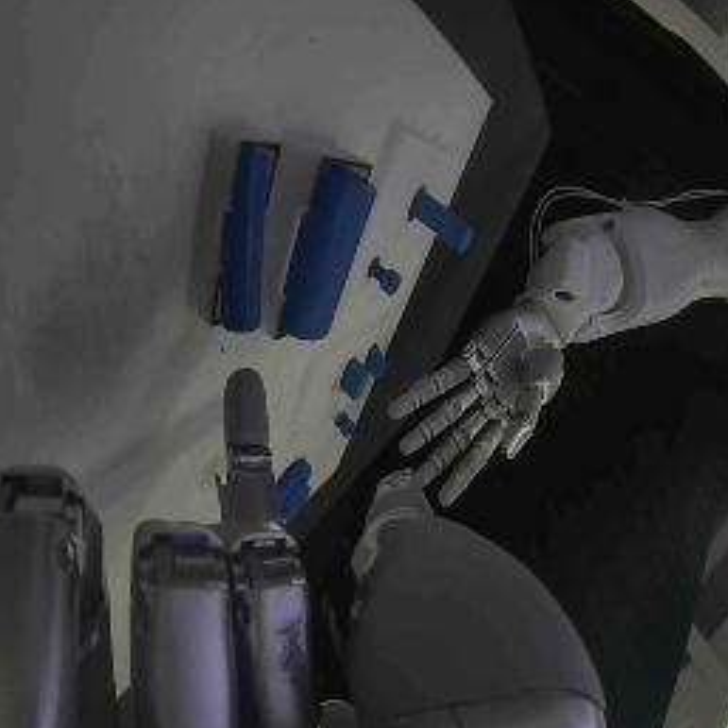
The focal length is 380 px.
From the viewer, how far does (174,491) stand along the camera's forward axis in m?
0.20

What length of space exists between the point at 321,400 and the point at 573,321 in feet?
1.06

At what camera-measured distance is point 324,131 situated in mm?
168

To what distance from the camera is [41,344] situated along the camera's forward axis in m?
0.09

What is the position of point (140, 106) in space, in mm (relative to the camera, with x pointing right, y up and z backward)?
(-60, 63, -92)

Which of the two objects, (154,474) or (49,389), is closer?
(49,389)

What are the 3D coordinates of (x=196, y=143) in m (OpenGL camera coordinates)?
(-0.053, 0.062, -0.116)

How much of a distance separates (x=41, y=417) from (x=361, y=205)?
0.14 meters

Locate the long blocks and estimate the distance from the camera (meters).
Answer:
[327,250], 0.162 meters

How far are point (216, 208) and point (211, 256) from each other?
17 mm

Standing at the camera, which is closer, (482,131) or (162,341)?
(162,341)

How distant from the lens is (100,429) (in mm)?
129

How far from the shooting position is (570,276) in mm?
438

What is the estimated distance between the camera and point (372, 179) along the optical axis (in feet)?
0.73

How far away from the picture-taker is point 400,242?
29.7cm

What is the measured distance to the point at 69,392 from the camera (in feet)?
0.36

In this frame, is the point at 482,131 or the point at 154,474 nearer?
the point at 154,474

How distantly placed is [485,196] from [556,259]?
107mm
